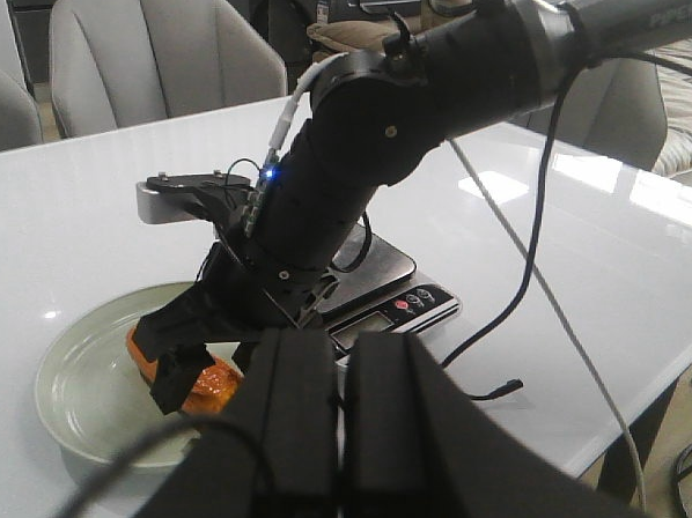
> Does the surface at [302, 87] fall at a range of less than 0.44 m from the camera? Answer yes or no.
yes
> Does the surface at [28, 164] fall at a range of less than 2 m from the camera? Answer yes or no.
yes
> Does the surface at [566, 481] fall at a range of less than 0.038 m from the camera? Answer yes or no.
no
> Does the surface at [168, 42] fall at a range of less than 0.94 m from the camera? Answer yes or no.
no
